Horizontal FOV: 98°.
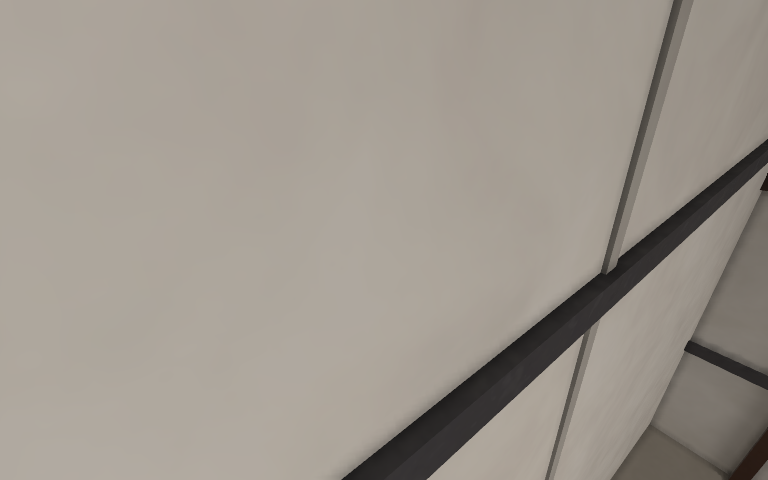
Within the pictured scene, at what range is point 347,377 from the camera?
32.4 cm

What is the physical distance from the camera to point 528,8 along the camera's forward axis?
0.965ft

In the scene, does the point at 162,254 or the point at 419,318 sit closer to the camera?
the point at 162,254

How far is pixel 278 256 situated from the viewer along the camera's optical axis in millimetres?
236

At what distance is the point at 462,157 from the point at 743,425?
3069 mm

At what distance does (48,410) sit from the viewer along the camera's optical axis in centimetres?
18.6

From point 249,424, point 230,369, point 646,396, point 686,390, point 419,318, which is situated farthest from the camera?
point 686,390

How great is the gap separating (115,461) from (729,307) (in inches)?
109.67

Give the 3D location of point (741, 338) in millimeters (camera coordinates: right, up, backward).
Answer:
(2069, -570, -1958)

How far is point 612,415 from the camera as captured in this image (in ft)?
4.512

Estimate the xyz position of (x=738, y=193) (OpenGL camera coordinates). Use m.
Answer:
(1.352, 0.177, -1.290)

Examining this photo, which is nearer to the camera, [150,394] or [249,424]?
[150,394]

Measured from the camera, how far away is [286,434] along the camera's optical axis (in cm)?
30.2

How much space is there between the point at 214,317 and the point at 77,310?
69 millimetres

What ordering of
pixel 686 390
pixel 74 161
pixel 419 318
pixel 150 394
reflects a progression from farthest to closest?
pixel 686 390, pixel 419 318, pixel 150 394, pixel 74 161

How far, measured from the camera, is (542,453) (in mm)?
896

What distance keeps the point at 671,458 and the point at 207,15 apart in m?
3.492

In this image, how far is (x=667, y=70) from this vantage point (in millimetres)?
487

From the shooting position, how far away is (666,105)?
557mm

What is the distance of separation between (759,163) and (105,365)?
175.1cm

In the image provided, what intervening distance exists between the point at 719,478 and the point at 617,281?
2861 millimetres

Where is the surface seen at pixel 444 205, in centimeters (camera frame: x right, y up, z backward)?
(5.7, 3.3, -32.0)

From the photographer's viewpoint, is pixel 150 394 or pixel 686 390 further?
pixel 686 390
